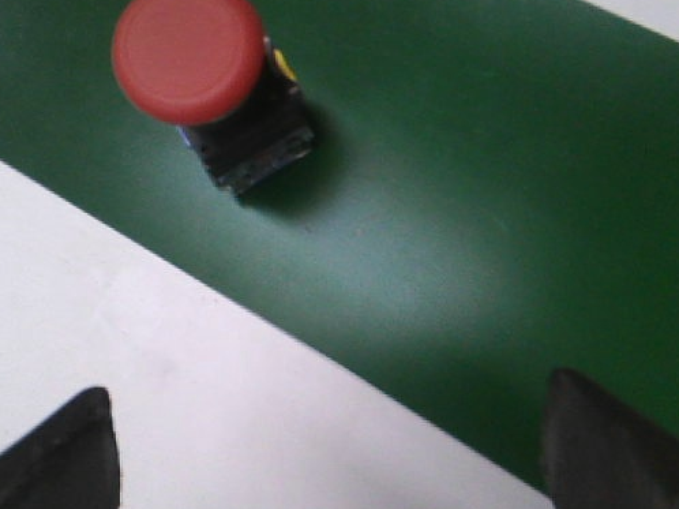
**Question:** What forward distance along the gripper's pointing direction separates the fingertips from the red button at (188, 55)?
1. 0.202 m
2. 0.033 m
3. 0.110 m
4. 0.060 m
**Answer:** 4.

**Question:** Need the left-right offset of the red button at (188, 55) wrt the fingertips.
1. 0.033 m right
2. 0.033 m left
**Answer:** 2.

